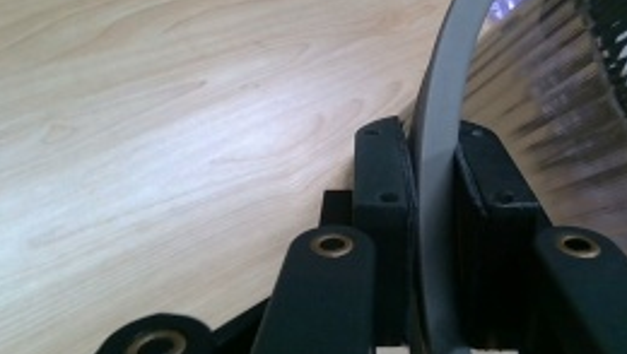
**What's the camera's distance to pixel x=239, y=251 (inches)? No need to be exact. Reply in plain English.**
14 inches.

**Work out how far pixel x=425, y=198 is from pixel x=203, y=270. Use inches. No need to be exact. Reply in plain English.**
Approximately 11 inches.

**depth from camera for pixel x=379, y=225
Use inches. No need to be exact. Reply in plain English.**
Roughly 3 inches from the viewpoint.

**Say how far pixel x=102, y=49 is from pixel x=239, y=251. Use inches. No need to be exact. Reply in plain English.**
Estimated: 7 inches.

